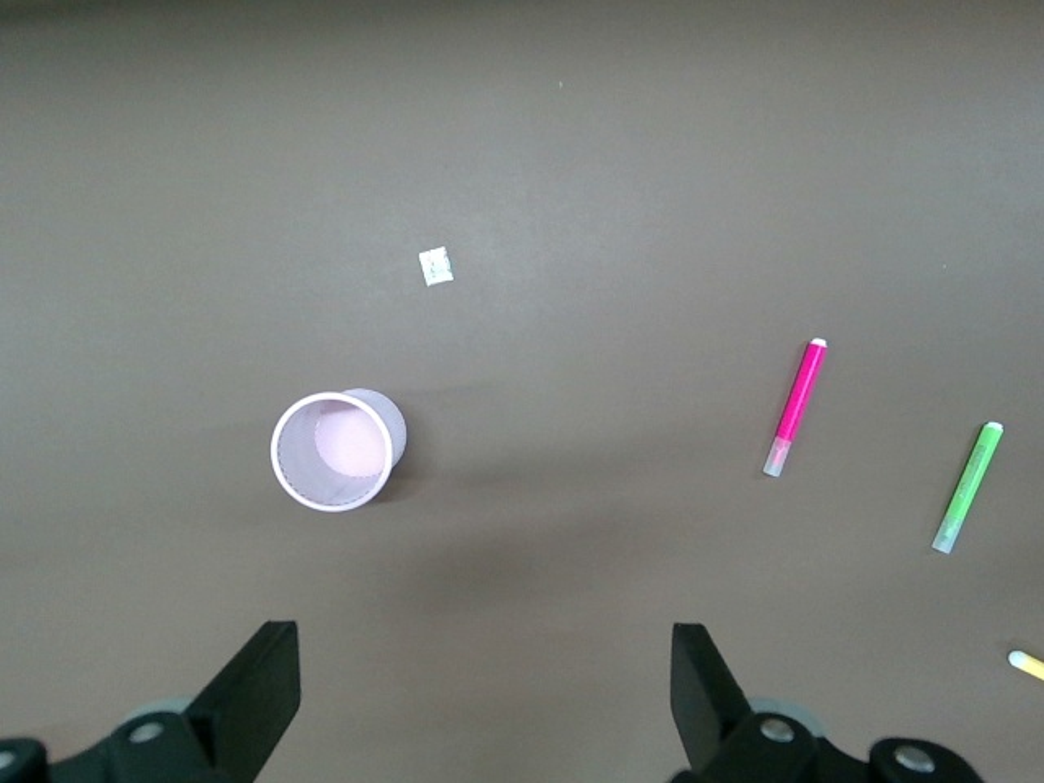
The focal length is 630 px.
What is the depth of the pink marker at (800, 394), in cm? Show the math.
Actual size ≈ 13.1 cm
Edge pixels: (772, 474), (820, 339)
Size in the image = √((820 − 772)² + (474 − 339)²) = 143 px
Distance from the camera = focal length × actual size ÷ size in the image = 630 × 13.1 ÷ 143 = 57.7 cm
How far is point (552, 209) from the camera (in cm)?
55.3
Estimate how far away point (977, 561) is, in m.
0.609
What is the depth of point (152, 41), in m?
0.522
